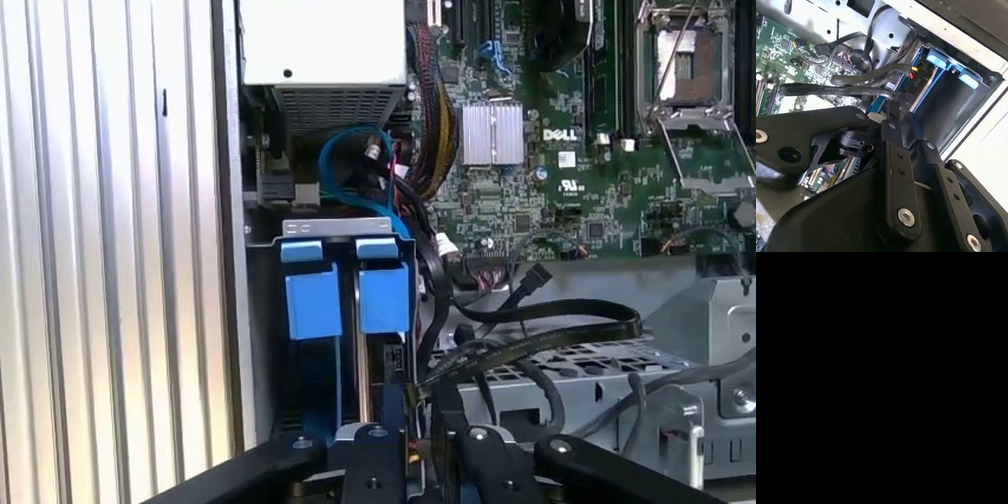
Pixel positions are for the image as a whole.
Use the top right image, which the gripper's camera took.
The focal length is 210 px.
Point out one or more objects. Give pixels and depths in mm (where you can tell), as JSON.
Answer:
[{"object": "disk", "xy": [927, 87], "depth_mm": 182}, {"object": "black wire", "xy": [838, 90]}]

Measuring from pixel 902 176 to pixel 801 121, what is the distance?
46mm

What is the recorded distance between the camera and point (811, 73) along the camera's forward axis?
12.86 inches

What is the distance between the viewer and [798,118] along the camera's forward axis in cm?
8.6

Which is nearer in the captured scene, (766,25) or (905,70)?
(905,70)

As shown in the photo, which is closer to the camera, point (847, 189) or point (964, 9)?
point (847, 189)

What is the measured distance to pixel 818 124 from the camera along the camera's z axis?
0.293ft

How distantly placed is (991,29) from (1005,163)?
1.029ft

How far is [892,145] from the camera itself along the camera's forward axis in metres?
0.097

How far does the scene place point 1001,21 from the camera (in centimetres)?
13.1

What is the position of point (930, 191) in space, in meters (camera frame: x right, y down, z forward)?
(0.021, 0.028, 0.087)

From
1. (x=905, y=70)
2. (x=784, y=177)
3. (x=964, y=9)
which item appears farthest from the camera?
(x=905, y=70)

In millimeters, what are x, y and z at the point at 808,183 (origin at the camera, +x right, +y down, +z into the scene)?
(-145, 114, 419)

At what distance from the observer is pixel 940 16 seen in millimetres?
138

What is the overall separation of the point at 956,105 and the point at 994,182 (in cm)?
25.8

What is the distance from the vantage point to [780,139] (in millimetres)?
73

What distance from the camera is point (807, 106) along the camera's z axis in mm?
345

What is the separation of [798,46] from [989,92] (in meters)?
0.263
